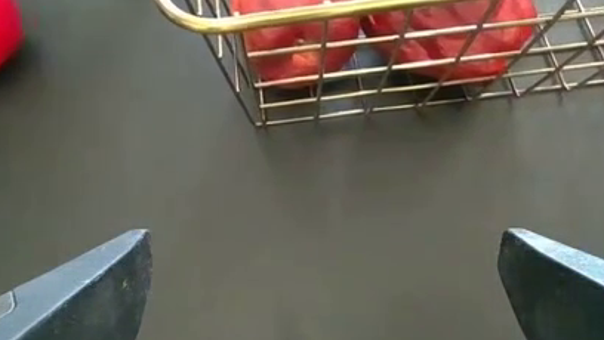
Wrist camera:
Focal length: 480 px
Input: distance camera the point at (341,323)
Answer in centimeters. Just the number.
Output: 23.0
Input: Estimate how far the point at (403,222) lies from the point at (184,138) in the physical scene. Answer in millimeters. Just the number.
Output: 131
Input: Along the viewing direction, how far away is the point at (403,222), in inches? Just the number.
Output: 9.9
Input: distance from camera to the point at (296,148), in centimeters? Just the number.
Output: 27.0
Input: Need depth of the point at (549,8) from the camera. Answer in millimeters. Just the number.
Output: 309
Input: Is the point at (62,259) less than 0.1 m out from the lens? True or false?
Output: false
